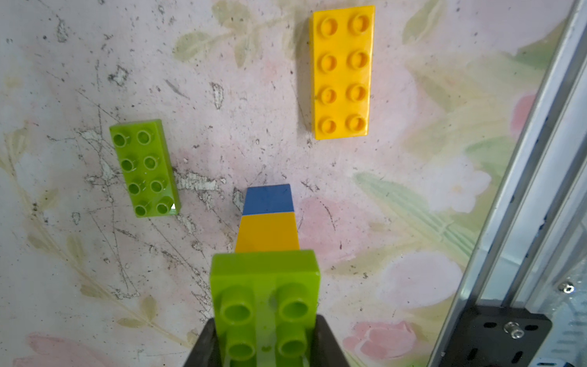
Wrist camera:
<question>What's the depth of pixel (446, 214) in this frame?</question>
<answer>Its depth is about 21.3 centimeters.</answer>
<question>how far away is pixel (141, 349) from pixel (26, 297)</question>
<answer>Around 11.3 centimeters.</answer>
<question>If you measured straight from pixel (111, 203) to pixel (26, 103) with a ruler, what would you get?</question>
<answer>About 8.1 centimeters apart.</answer>
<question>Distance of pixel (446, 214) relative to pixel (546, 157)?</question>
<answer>It's about 7.0 centimeters.</answer>
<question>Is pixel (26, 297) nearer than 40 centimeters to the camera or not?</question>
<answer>yes</answer>
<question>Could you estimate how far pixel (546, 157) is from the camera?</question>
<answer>Looks like 20.0 centimeters.</answer>
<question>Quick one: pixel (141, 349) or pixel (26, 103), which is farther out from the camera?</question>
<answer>Pixel (141, 349) is deeper.</answer>
